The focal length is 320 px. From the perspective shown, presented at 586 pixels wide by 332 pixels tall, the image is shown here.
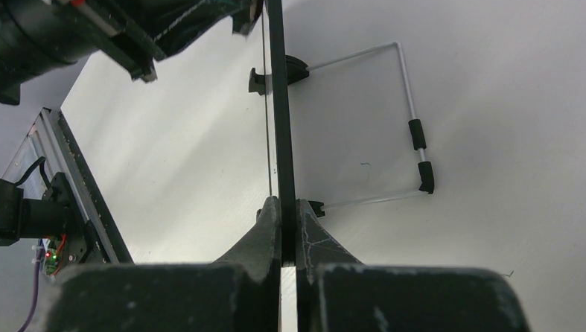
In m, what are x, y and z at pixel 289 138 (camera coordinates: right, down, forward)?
(-0.001, -0.010, 0.116)

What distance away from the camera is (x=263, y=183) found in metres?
0.354

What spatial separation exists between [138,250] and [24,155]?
1.589ft

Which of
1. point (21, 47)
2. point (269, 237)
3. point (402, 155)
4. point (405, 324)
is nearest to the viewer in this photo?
point (405, 324)

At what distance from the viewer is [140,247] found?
44.2 centimetres

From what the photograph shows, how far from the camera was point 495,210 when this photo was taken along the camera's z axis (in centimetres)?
23.8

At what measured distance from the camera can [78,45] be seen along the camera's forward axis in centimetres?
20.9

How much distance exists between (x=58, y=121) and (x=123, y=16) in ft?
1.940

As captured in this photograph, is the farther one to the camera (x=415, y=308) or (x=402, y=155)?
(x=402, y=155)

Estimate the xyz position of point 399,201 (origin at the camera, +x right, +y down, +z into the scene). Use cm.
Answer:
(9.1, 3.0, 27.5)

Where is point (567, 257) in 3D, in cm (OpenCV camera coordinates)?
(18.3, 6.1, 21.2)

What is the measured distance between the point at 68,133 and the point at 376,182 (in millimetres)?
619

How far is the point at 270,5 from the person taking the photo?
0.130 meters

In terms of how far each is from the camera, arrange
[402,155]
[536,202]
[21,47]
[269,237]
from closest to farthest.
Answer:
[269,237] < [21,47] < [536,202] < [402,155]

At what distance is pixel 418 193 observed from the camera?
26.8 centimetres

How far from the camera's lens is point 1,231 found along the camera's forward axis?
1.441 feet

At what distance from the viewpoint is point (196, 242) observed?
0.390 m

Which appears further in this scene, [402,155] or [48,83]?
[48,83]

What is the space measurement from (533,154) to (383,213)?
0.391 ft

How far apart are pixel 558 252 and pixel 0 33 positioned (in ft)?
1.252

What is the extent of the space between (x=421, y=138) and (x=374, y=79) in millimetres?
77

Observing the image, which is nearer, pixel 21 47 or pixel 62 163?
pixel 21 47

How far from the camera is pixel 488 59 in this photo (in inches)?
10.30
